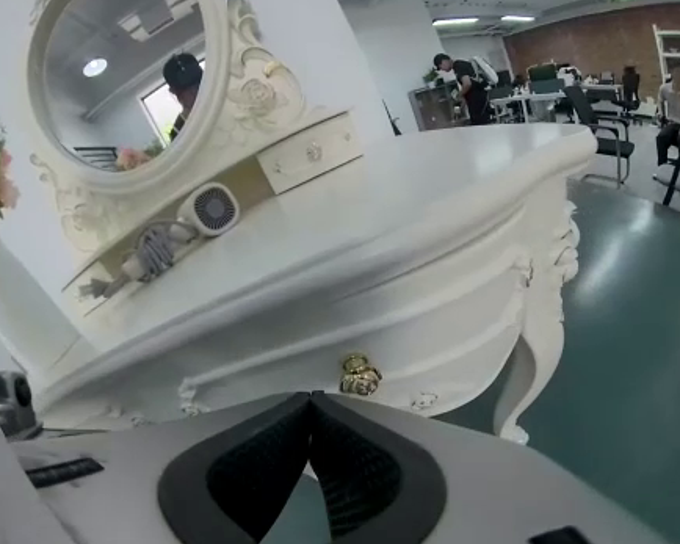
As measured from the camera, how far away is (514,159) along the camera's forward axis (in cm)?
14.4

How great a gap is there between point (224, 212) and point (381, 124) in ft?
1.357

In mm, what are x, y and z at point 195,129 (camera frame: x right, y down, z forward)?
(-276, -282, 367)

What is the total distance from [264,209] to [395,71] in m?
3.628

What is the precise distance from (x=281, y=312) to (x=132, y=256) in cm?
26.1

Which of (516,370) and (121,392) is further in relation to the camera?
(516,370)

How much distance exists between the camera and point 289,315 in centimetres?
13.5

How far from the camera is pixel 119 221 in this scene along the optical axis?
15.51 inches

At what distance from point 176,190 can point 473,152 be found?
51.1 centimetres

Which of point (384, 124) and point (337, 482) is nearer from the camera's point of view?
point (337, 482)

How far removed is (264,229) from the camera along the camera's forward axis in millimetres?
230

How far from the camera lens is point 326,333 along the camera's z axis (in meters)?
0.149

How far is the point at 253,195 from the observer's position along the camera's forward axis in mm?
372

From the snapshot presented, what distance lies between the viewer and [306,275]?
4.98 inches

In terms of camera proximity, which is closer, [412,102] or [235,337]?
[235,337]

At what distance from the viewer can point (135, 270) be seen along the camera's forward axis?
240mm

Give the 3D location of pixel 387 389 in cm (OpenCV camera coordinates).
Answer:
(4.3, 10.1, 19.2)

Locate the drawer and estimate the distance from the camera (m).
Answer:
(398, 345), 0.165 m
